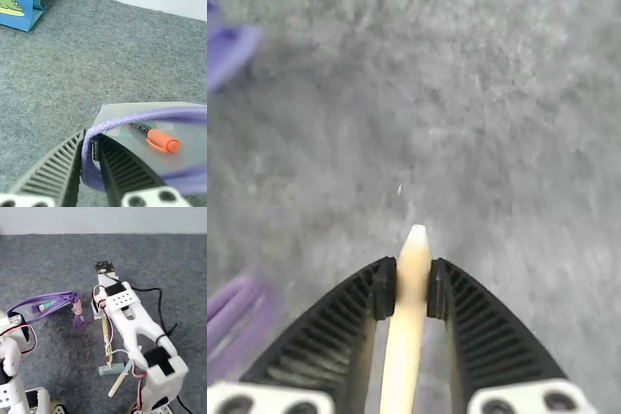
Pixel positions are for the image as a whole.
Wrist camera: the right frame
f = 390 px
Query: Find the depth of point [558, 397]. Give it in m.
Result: 0.073 m
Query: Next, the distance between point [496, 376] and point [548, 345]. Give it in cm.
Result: 10.2 cm
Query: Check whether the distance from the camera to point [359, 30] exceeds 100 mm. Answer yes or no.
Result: Yes
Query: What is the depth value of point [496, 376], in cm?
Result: 8.3 cm
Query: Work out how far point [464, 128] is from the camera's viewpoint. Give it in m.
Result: 0.158 m
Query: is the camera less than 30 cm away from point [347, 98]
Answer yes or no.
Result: Yes
